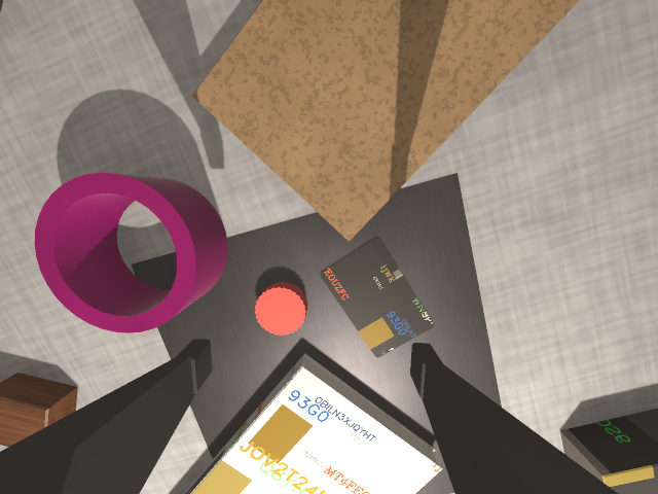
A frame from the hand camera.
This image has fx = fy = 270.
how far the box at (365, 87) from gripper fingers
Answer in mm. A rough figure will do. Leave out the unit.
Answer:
157
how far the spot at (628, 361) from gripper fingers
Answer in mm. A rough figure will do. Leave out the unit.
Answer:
266
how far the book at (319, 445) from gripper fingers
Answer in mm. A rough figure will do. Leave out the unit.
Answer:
142
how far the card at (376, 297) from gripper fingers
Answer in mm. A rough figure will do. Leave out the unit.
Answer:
97
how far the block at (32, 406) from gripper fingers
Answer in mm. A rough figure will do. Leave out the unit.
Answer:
250
